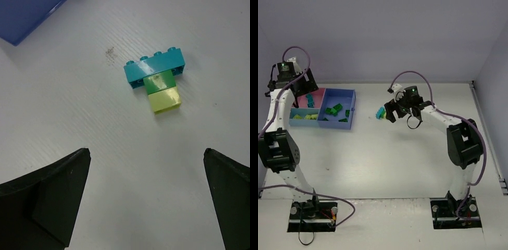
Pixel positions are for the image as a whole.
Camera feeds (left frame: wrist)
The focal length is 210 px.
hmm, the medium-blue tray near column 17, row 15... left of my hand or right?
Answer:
left
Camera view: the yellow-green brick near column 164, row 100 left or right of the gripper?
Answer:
right
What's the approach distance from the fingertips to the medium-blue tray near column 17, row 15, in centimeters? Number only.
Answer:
16.5
